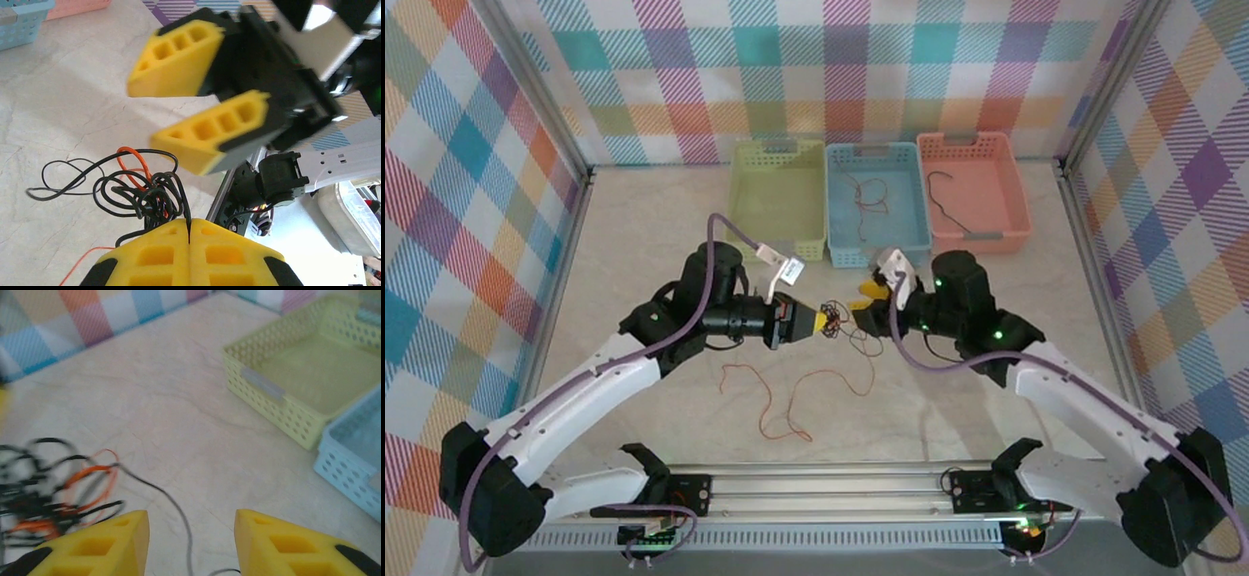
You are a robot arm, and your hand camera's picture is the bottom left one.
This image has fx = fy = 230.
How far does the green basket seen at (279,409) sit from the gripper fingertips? 289 mm
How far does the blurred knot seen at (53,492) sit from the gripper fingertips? 337 mm
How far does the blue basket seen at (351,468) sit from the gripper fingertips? 243 mm
